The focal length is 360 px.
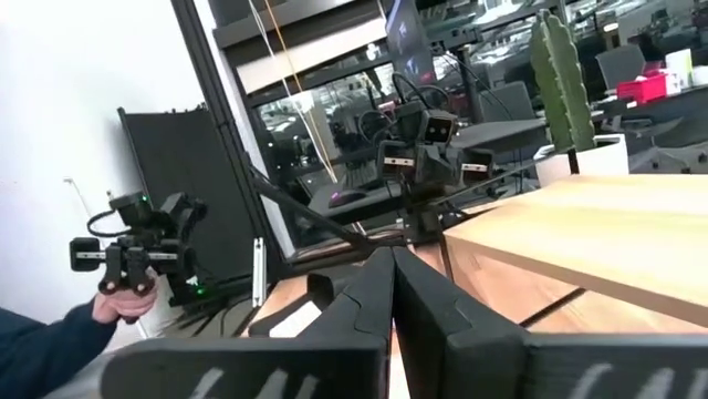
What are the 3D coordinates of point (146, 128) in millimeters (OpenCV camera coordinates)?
(-1830, -618, 3038)

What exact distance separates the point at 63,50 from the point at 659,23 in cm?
519.3

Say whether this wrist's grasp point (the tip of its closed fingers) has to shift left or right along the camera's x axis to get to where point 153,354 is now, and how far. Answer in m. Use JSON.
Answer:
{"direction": "left", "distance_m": 0.031}

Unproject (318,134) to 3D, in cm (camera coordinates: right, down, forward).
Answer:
(-46.2, -70.8, 386.8)

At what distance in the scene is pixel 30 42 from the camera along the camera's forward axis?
247.6 cm

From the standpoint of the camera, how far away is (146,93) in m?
3.15

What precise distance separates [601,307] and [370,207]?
0.73 m

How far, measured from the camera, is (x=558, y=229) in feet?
0.94

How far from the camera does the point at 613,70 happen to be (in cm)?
317.1

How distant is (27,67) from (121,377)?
342.7cm

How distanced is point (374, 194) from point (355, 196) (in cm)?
6.2

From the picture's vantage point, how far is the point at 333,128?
3.84m

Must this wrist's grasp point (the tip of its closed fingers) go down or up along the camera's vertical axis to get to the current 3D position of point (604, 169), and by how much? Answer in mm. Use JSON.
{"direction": "up", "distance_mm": 67}

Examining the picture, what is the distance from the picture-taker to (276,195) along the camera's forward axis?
0.78 metres

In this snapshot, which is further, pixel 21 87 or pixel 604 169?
pixel 21 87

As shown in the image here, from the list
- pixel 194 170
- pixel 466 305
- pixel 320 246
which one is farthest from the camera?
pixel 194 170

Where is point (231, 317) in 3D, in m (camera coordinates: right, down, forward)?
(-0.252, 0.227, 0.696)

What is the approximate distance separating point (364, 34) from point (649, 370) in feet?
12.86

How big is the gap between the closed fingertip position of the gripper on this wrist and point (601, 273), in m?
0.17

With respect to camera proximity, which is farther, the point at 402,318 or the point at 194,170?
the point at 194,170

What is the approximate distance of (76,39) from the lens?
2733 millimetres

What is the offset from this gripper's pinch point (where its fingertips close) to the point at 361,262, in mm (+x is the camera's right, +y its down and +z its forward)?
(-10, 116, 677)

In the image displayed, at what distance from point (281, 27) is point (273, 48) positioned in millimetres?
217

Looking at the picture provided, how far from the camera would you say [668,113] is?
7.023 feet

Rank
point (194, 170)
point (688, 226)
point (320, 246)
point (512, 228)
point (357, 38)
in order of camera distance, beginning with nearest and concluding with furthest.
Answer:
point (688, 226), point (512, 228), point (320, 246), point (194, 170), point (357, 38)

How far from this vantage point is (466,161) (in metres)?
0.60

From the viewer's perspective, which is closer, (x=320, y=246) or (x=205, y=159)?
(x=320, y=246)
